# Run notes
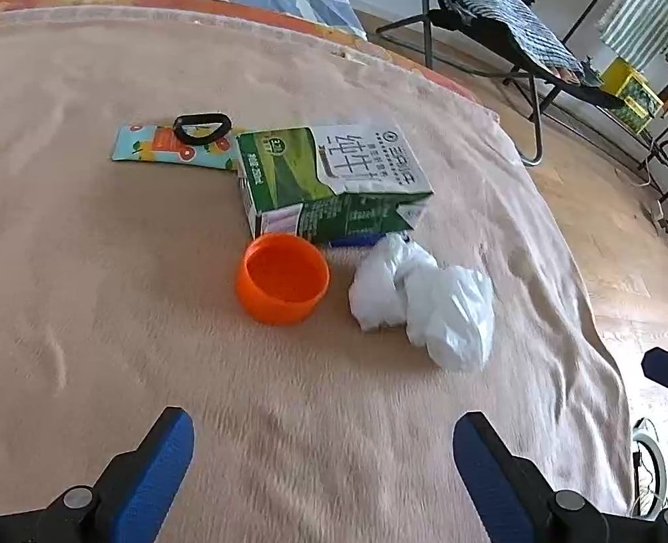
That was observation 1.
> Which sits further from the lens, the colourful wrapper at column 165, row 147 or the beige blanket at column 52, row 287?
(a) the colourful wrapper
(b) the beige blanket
(a) the colourful wrapper
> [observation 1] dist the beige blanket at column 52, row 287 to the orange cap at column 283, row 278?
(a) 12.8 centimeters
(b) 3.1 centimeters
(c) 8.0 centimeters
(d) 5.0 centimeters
(a) 12.8 centimeters
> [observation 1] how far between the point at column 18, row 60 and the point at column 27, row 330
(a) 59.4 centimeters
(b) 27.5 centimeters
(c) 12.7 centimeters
(b) 27.5 centimeters
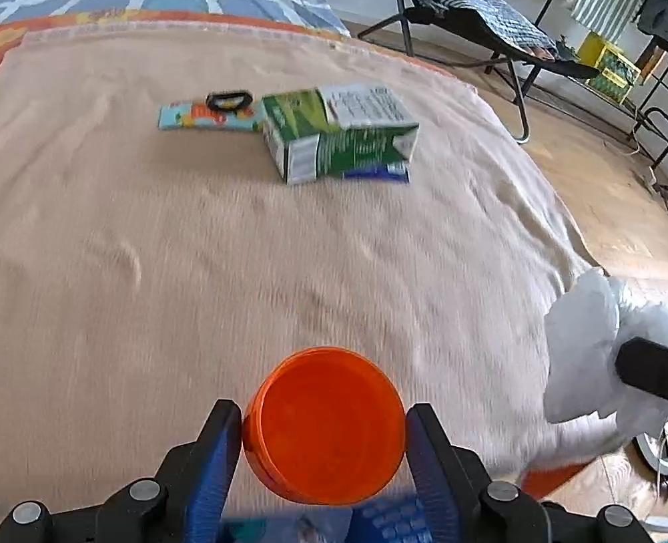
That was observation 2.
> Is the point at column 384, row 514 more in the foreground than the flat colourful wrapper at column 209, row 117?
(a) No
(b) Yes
(a) No
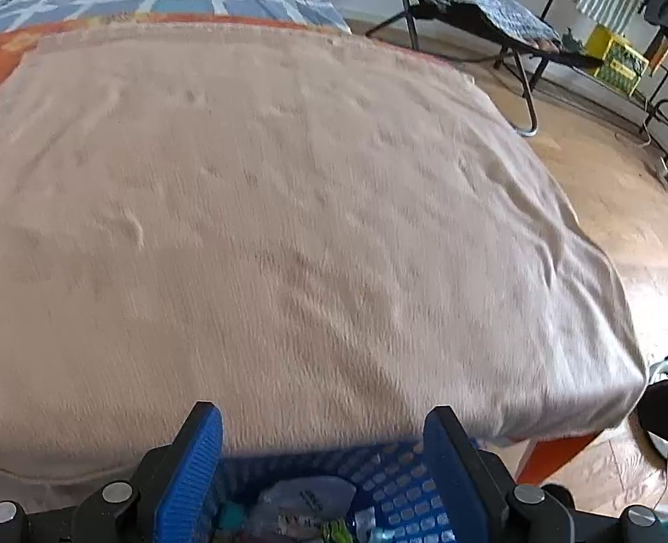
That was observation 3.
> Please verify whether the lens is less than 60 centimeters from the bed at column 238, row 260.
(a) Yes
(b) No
(a) Yes
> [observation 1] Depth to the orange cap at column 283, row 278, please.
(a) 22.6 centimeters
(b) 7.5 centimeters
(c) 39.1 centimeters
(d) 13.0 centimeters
(a) 22.6 centimeters
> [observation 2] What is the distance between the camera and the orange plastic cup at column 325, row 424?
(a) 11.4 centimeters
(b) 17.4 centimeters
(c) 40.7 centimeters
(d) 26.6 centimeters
(a) 11.4 centimeters
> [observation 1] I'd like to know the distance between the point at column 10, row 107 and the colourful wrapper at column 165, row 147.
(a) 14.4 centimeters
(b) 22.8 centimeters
(a) 14.4 centimeters
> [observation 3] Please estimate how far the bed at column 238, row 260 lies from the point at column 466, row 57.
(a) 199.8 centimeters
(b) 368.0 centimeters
(a) 199.8 centimeters
